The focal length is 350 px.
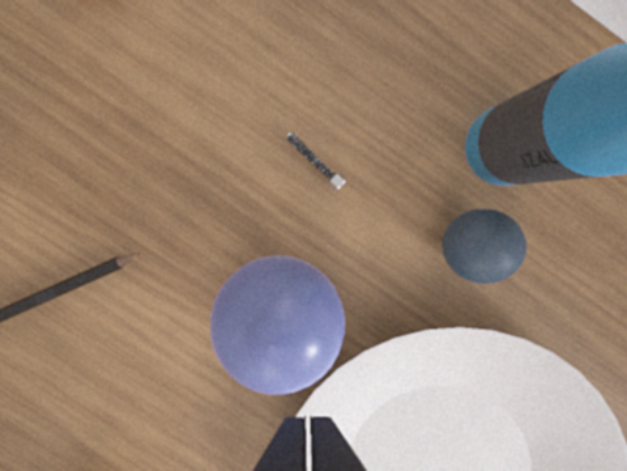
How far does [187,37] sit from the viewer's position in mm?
193

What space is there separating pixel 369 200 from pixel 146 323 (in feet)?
0.500

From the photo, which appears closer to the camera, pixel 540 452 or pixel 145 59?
pixel 145 59

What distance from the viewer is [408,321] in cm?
21.2

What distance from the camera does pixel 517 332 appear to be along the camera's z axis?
214 mm

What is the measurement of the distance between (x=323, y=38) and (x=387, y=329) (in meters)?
0.172

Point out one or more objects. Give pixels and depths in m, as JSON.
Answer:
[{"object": "ball", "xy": [277, 325], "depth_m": 0.142}, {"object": "pencil", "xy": [52, 292], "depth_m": 0.196}, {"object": "bottle", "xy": [602, 115], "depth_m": 0.118}, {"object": "bolt", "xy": [310, 155], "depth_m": 0.194}]

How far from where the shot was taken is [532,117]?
145 mm

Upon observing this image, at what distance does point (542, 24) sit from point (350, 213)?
0.490ft

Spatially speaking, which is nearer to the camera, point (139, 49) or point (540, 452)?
point (139, 49)

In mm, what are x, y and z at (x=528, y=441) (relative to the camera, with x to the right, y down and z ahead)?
(130, 125, 216)

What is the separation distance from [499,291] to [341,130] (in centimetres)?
13.4

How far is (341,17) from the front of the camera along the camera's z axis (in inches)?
7.68

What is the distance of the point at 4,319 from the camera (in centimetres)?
19.9

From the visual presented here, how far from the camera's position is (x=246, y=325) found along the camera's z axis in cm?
14.4

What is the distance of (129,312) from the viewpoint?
0.206 metres

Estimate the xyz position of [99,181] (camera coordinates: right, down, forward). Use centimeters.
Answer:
(-12.5, -3.2, 19.8)
